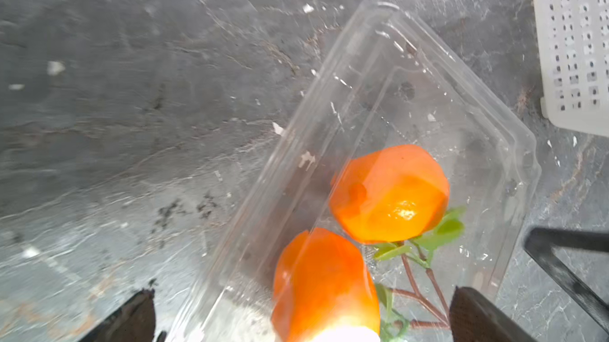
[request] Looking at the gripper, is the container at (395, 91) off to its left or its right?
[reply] right
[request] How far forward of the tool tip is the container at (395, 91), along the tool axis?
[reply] 14.9 cm
